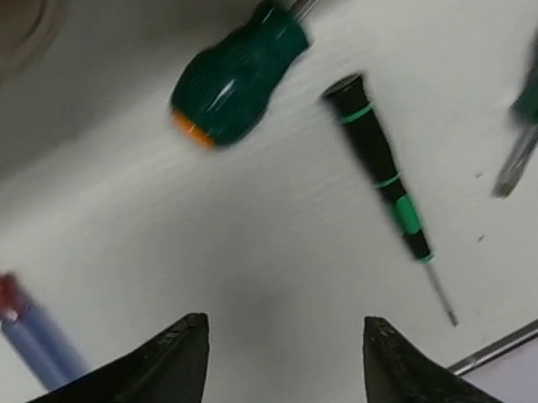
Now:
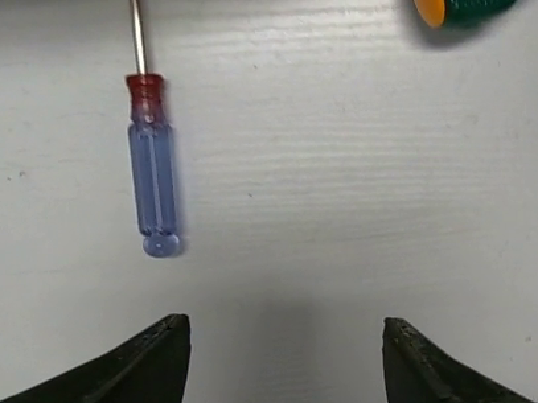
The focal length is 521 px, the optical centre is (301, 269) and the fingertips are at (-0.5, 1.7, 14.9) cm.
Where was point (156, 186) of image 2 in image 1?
[48, 362]
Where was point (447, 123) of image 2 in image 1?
[267, 201]
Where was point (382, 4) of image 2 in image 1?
[162, 143]
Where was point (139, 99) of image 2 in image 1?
out of view
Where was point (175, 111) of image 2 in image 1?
[33, 291]
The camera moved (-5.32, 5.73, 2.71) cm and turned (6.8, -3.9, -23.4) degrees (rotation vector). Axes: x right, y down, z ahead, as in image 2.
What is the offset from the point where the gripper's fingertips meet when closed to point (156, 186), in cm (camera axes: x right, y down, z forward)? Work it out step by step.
In image 1: (48, 362)
Lens distortion: small
Without the rotation = (48, 362) rotated by (-6.8, 3.9, 23.4) degrees = (58, 321)
Disparity in y = 321 - 186 = 135 px
Pixels from centre = 321 - 269 = 52 px
Depth = (focal length × move down - pixels from centre × move ahead) / disparity = (521 × 5.73 - 52 × 2.71) / 135 = (2985.33 - 140.92) / 135 = 2844.41 / 135 = 21.1 cm
Right of the camera = (x - centre x) × depth / focal length = (156 - 301) × 21.1 / 521 = -5.9 cm
Down from the camera = (y - centre y) × depth / focal length = (186 - 269) × 21.1 / 521 = -3.4 cm
From the fingertips = (right, down, depth) - fingertips = (-5.9, -3.4, 21.1) - (-0.5, 1.7, 14.9) = (-5.4, -5.1, 6.2) cm
Between the fingers? no
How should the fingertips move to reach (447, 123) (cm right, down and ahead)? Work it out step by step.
In image 1: (267, 201)
Lens distortion: small
Without the rotation = (267, 201) rotated by (-6.8, 3.9, 23.4) degrees = (319, 261)
Disparity in y = 261 - 123 = 138 px
Pixels from centre = 261 - 269 = -8 px
Depth = (focal length × move down - pixels from centre × move ahead) / disparity = (521 × 5.73 - (-8) × 2.71) / 138 = (2985.33 - (-21.68)) / 138 = 3007.01 / 138 = 21.8 cm
Right of the camera = (x - centre x) × depth / focal length = (447 - 301) × 21.8 / 521 = 6.1 cm
Down from the camera = (y - centre y) × depth / focal length = (123 - 269) × 21.8 / 521 = -6.1 cm
From the fingertips = (right, down, depth) - fingertips = (6.1, -6.1, 21.8) - (-0.5, 1.7, 14.9) = (6.6, -7.8, 6.9) cm
Between the fingers? no
